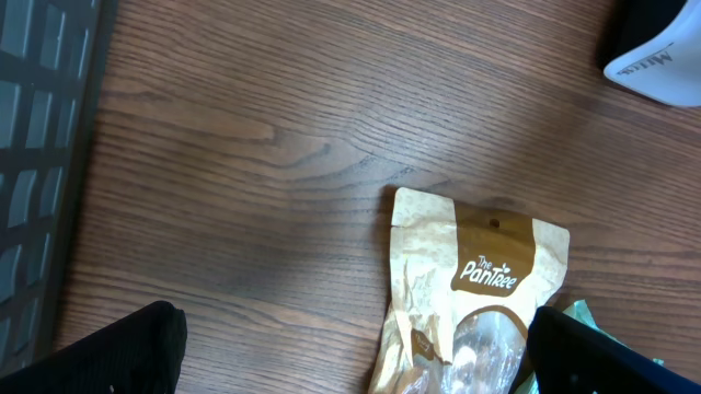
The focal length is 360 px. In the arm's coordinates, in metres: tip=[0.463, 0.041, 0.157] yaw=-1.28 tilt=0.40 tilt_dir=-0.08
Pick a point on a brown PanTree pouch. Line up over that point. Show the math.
Brown PanTree pouch: pixel (478, 258)
Going straight down, the gripper lands at: (316, 225)
Gap right in the picture ≈ 0.104 m
Gap up in the picture ≈ -0.019 m
Picture right, in the arm's axes = (cos(yaw), sin(yaw)) = (cos(-1.28), sin(-1.28)) = (0.287, -0.958)
Picture up, in the arm's axes = (-sin(yaw), cos(yaw)) = (0.958, 0.287)
Move = gap right × picture right + gap up × picture up = 0.104 × (0.287, -0.958) + (-0.019) × (0.958, 0.287) = (0.012, -0.105) m
Goal = tip + move = (0.463, 0.041) + (0.012, -0.105) = (0.475, -0.064) m
Distance to move = √(0.012² + (-0.105)²) = 0.106 m
Lined up already (within 0.02 m)? 0.106 ≥ 0.02, so no
